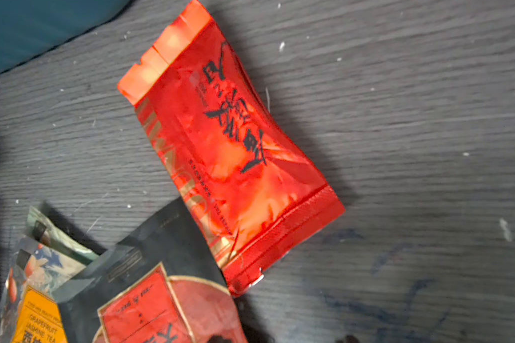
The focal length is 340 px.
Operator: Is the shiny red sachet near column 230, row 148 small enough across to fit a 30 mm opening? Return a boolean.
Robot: false
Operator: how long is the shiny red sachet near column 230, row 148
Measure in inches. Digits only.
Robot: 3.9
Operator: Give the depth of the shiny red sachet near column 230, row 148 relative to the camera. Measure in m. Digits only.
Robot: 0.127
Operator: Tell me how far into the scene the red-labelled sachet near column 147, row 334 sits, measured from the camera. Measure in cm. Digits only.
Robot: 13.1
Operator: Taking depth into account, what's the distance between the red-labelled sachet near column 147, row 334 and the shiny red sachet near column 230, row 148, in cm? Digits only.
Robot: 7.5
